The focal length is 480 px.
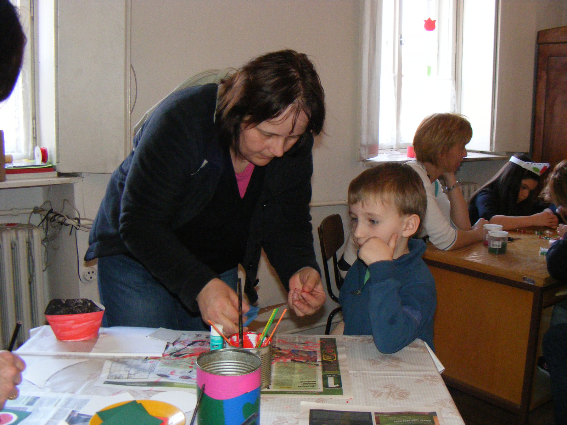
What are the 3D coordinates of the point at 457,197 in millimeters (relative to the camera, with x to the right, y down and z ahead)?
(929, -79, 2578)

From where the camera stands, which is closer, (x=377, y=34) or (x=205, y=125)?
(x=205, y=125)

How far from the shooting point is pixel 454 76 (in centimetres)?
380

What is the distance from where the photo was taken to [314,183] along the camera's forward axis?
2.78m

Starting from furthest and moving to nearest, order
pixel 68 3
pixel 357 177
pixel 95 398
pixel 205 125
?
pixel 68 3 > pixel 357 177 > pixel 205 125 > pixel 95 398

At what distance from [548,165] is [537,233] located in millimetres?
460

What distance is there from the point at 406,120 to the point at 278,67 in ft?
9.12

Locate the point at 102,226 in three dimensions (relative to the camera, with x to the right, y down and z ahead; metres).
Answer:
(-0.47, 0.04, 1.25)

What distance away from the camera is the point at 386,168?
1.42 meters

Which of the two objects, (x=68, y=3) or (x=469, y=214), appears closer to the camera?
(x=68, y=3)

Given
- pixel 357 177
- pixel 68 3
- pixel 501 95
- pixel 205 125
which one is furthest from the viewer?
pixel 501 95

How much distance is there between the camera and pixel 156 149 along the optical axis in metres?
1.05

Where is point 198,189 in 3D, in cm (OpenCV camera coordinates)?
(-20, -5, 116)

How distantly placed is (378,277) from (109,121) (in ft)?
4.31

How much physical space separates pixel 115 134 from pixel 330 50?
1.35 m

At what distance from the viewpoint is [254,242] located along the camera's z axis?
53.6 inches

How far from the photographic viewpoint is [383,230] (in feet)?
4.37

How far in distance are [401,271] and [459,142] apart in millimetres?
1362

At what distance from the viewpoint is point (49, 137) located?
215 centimetres

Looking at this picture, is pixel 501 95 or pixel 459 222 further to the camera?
pixel 501 95

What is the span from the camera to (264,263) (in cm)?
263

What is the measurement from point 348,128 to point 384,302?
6.21 feet

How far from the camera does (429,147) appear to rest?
7.93 ft
